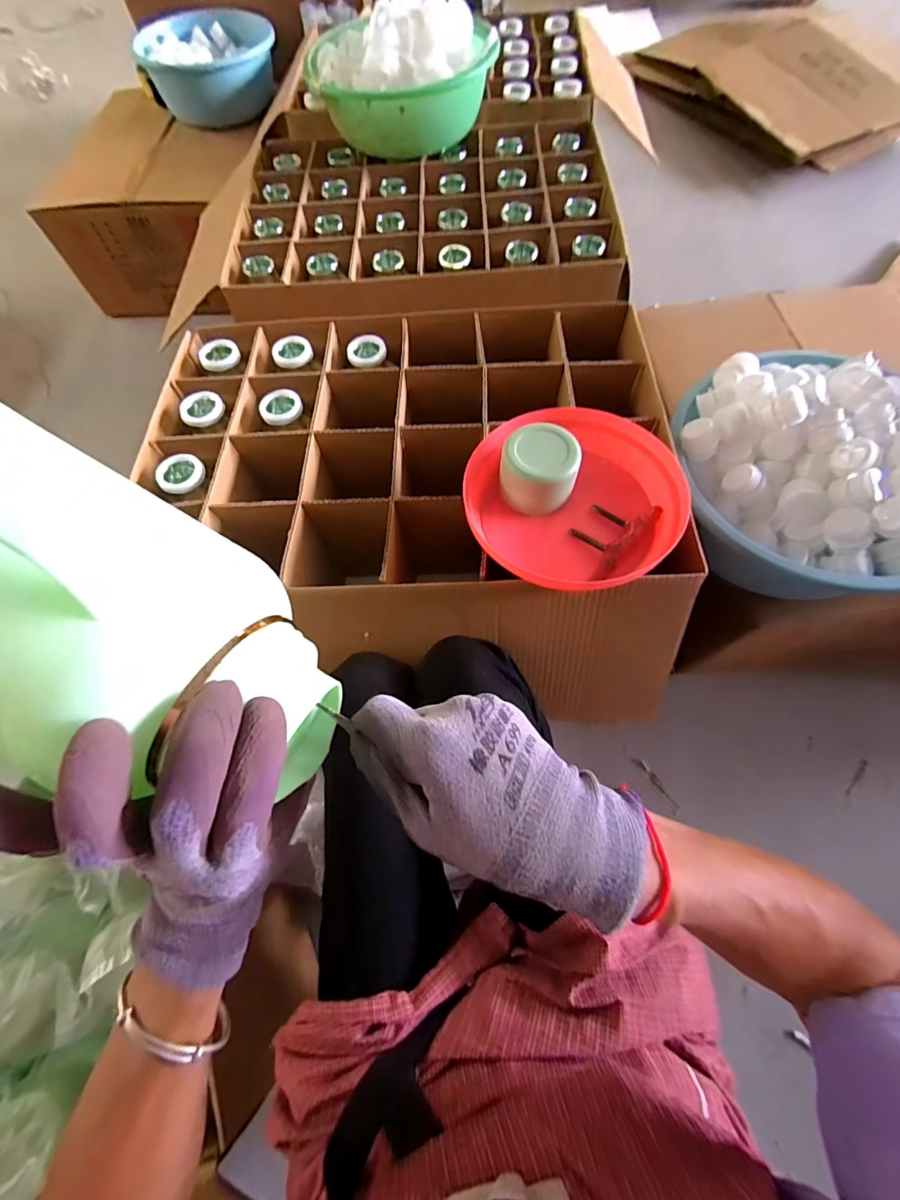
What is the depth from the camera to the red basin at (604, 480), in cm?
49.9
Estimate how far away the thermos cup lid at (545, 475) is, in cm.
50.1
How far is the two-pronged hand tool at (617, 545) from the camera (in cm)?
49.7
